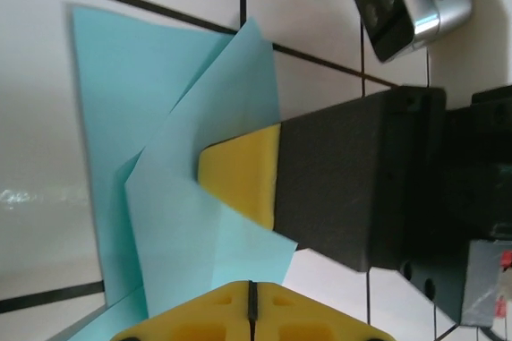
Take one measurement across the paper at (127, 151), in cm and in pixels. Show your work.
True span ≈ 9.3 cm
Edges: (103, 278), (152, 24)
Span in pixels = √((152 - 103)² + (278 - 24)²) = 259 px
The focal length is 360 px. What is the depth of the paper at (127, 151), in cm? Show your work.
Depth = focal length · true span / span in pixels = 360 · 9.3 / 259 = 12.9 cm
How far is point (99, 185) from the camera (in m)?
0.119
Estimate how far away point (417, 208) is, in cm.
11.9
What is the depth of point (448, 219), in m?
0.103
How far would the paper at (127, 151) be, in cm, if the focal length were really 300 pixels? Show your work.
Depth = focal length · true span / span in pixels = 300 · 9.3 / 259 = 10.8 cm
